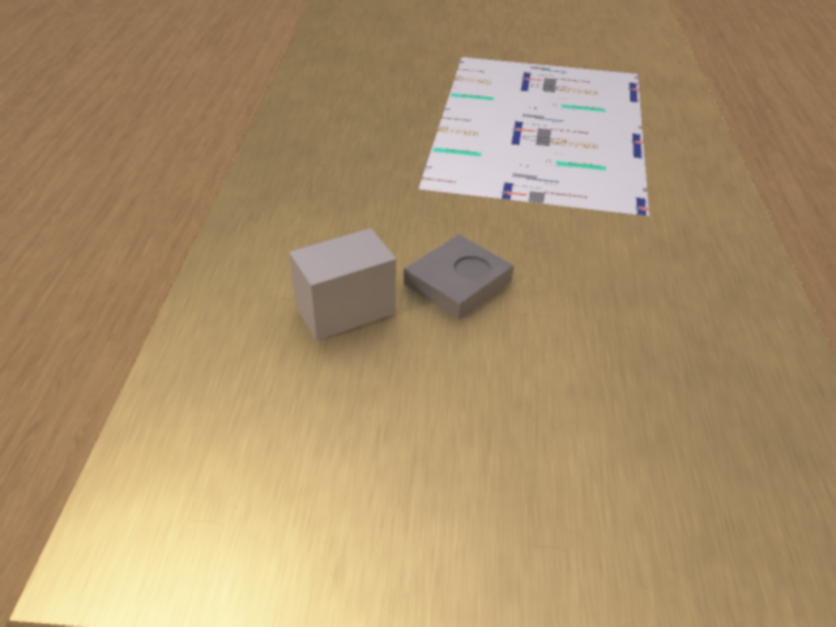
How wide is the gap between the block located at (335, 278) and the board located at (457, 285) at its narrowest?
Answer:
21 mm
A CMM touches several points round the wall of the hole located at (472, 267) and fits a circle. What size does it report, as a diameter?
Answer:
29 mm
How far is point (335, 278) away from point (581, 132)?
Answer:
386 mm
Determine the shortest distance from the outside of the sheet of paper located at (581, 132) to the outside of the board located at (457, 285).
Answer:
84 mm
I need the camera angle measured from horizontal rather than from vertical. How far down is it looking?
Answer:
42 degrees
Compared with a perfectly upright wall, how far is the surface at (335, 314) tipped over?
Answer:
0 degrees
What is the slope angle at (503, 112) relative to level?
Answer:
0 degrees
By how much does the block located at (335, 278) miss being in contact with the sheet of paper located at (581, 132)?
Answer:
141 mm
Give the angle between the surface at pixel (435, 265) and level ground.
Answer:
0 degrees
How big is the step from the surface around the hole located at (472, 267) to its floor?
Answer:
3 mm
